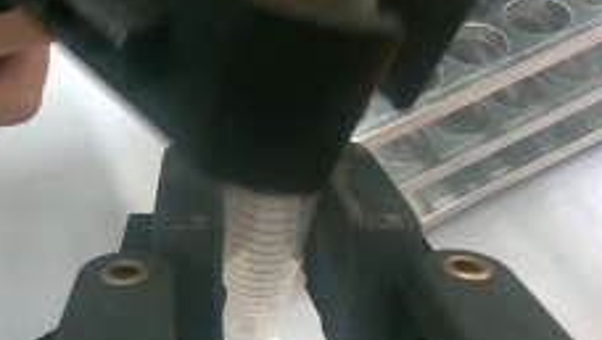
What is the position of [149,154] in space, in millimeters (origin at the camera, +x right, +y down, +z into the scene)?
(-70, -7, 259)

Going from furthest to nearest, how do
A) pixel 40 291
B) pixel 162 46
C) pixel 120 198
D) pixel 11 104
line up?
1. pixel 120 198
2. pixel 40 291
3. pixel 11 104
4. pixel 162 46

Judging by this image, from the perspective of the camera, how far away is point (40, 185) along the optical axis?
25.0cm

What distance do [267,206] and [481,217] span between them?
156 millimetres

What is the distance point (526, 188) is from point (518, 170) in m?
0.018

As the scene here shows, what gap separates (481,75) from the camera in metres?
0.171

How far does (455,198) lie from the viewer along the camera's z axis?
0.699ft

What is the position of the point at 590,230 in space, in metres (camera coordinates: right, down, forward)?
(0.103, 0.022, 0.221)

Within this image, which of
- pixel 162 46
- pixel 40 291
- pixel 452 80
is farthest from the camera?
pixel 40 291

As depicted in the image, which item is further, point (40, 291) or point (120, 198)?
point (120, 198)

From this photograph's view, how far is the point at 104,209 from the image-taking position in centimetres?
23.9

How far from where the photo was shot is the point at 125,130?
27.0cm

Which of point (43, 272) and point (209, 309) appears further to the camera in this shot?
point (43, 272)

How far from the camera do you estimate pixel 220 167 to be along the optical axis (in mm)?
65

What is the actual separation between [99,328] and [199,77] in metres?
0.029

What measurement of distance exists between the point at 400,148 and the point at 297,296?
6.4 cm

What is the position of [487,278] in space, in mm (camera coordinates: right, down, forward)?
(23, 14, 75)

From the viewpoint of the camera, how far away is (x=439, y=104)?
166 millimetres

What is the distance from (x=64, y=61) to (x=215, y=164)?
276 millimetres

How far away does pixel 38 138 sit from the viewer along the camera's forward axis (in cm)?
27.0

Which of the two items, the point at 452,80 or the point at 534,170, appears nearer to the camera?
the point at 452,80

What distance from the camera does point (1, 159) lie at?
0.262 meters

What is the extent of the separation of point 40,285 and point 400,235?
0.602 ft
